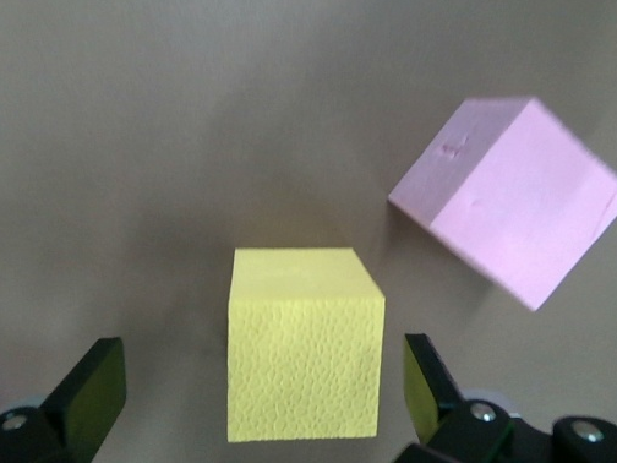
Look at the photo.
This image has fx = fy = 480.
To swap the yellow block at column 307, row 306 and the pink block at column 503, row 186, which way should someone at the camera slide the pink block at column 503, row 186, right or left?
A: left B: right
A

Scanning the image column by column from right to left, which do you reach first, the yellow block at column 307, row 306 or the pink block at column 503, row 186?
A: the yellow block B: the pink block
B

